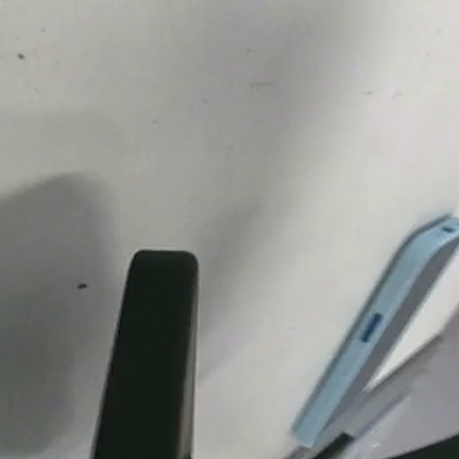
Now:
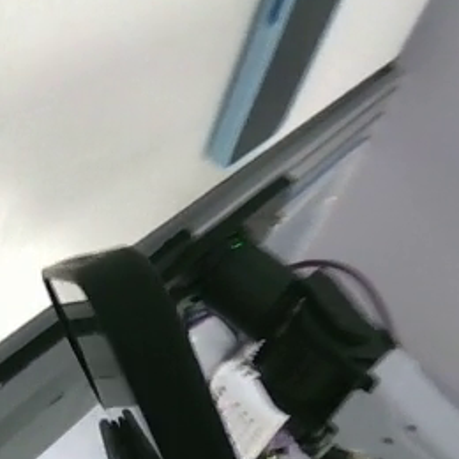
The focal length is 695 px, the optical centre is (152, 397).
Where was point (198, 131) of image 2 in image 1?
[285, 420]
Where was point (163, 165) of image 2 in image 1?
[259, 451]
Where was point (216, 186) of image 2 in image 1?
[291, 454]
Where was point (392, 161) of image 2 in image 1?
[433, 413]
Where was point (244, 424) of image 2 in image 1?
out of view
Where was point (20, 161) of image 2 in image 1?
out of view
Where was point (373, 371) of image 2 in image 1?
out of view
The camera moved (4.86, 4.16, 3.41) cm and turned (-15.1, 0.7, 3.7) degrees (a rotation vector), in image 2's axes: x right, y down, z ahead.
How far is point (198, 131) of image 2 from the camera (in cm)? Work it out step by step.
In image 1: (285, 420)
Lens distortion: small
With the camera's turn undone = (285, 420) rotated by (15.1, -0.7, -3.7) degrees = (275, 225)
Disparity in y = 225 - 131 = 94 px
Pixels from centre = 225 - 397 = -172 px
Depth = (focal length * move down - pixels from centre * move ahead) / disparity = (695 * 4.16 - (-172) * 3.41) / 94 = (2891.2 - (-586.52)) / 94 = 3477.72 / 94 = 37.0 cm
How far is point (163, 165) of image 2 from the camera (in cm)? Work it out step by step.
In image 1: (259, 451)
Lens distortion: small
With the camera's turn undone = (259, 451) rotated by (15.1, -0.7, -3.7) degrees = (249, 259)
Disparity in y = 259 - 165 = 94 px
Pixels from centre = 259 - 397 = -138 px
Depth = (focal length * move down - pixels from centre * move ahead) / disparity = (695 * 4.16 - (-138) * 3.41) / 94 = (2891.2 - (-470.58)) / 94 = 3361.78 / 94 = 35.8 cm
